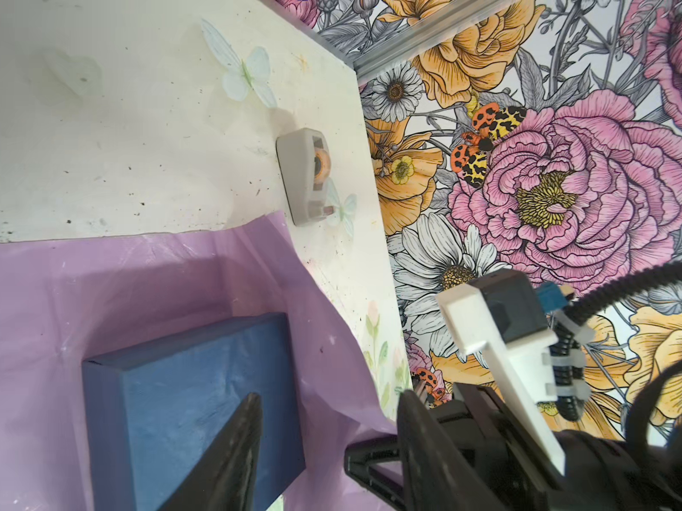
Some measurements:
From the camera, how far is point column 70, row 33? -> About 210 millimeters.
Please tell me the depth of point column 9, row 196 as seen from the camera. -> About 175 millimeters.
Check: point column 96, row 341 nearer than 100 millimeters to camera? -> No.
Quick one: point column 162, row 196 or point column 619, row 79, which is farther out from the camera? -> Point column 619, row 79.
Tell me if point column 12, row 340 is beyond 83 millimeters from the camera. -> Yes.
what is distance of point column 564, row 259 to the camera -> About 553 millimeters.
